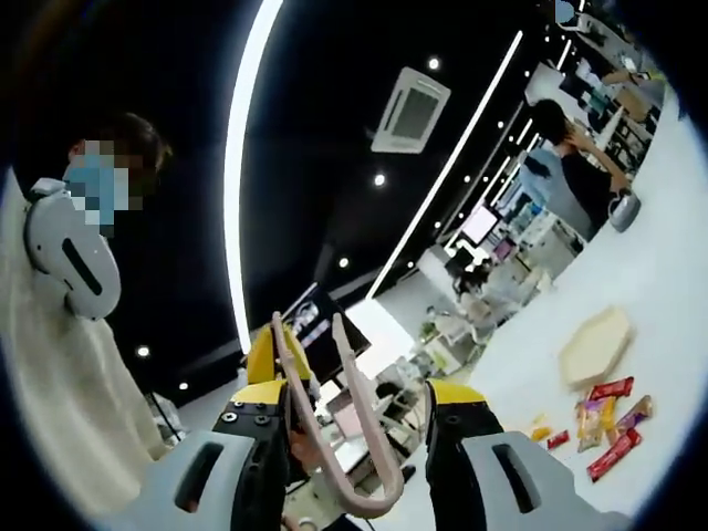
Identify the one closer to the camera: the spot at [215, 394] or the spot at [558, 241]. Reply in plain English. Of the two, the spot at [215, 394] and the spot at [558, 241], the one nearest the camera is the spot at [558, 241].
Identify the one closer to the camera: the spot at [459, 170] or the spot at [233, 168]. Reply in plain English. Of the two, the spot at [459, 170] and the spot at [233, 168], the one nearest the camera is the spot at [233, 168].
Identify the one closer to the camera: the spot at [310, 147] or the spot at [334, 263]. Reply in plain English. Of the two, the spot at [310, 147] and the spot at [334, 263], the one nearest the camera is the spot at [310, 147].
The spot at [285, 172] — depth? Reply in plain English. The scene depth at the spot at [285, 172] is 2.08 m.
